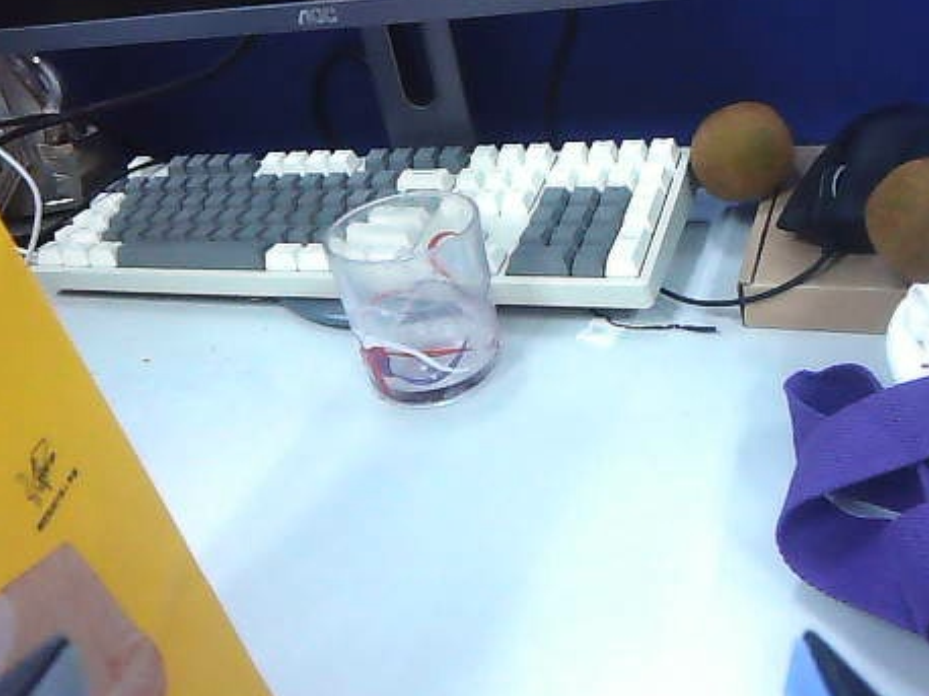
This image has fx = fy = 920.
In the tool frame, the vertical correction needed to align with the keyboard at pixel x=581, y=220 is 159 millimetres down.
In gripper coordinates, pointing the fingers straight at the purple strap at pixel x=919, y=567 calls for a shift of 125 millimetres right and 135 millimetres down.
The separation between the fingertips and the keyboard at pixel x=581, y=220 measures 439 millimetres.
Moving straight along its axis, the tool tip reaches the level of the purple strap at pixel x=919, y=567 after 134 millimetres.
